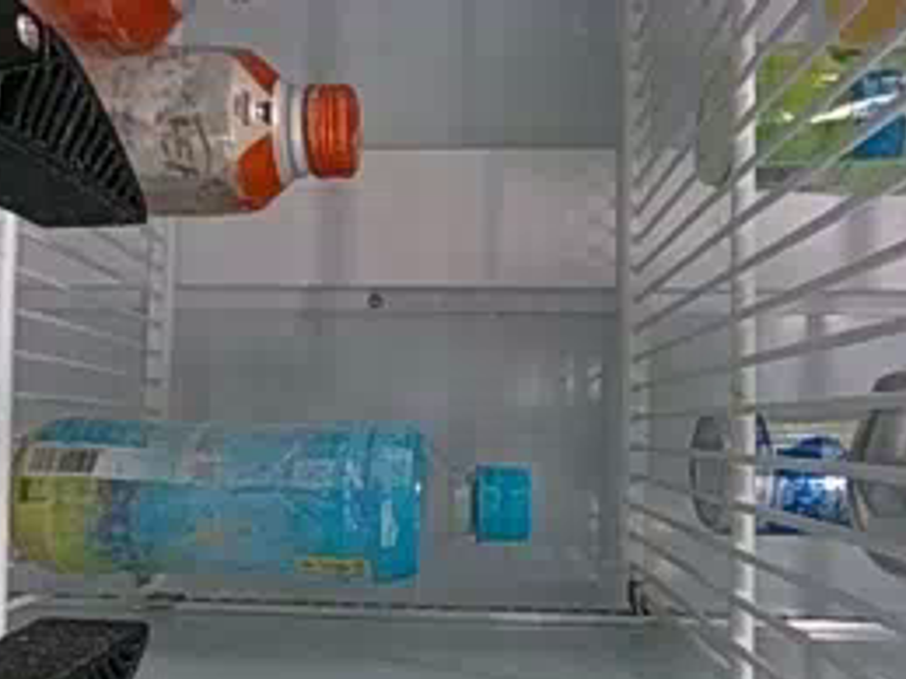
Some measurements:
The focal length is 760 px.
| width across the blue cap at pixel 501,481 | 2.2 cm. |
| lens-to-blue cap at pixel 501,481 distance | 30.1 cm. |
